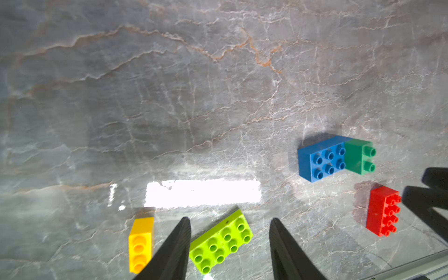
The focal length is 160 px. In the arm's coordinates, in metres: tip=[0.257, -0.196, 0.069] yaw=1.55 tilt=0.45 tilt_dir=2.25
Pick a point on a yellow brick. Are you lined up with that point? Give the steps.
Yellow brick: at (140, 242)
Going straight down, the gripper lands at: (206, 183)
Offset right in the picture ≈ -0.056 m
Offset up in the picture ≈ -0.026 m
Picture right, in the arm's axes = (cos(yaw), sin(yaw)) = (cos(1.55), sin(1.55)) = (0.021, 1.000)
Picture up, in the arm's axes = (-sin(yaw), cos(yaw)) = (-1.000, 0.021)
Move = offset right * picture right + offset up * picture up = -0.056 * (0.021, 1.000) + (-0.026) * (-1.000, 0.021) = (0.025, -0.057) m
Target = tip + move = (0.257, -0.196) + (0.025, -0.057) = (0.282, -0.253) m
Length of the move = sqrt(0.025^2 + (-0.057)^2) = 0.062 m
Lined up (within 0.02 m)? 0.062 >= 0.02, so no
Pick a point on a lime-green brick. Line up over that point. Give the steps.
Lime-green brick: at (221, 242)
Going straight down, the gripper lands at: (206, 183)
Offset right in the picture ≈ 0.011 m
Offset up in the picture ≈ -0.058 m
Picture right, in the arm's axes = (cos(yaw), sin(yaw)) = (cos(1.55), sin(1.55)) = (0.021, 1.000)
Picture up, in the arm's axes = (-sin(yaw), cos(yaw)) = (-1.000, 0.021)
Move = offset right * picture right + offset up * picture up = 0.011 * (0.021, 1.000) + (-0.058) * (-1.000, 0.021) = (0.058, 0.010) m
Target = tip + move = (0.257, -0.196) + (0.058, 0.010) = (0.315, -0.186) m
Length of the move = sqrt(0.058^2 + 0.010^2) = 0.059 m
Lined up before the move (within 0.02 m)? 0.059 >= 0.02, so no
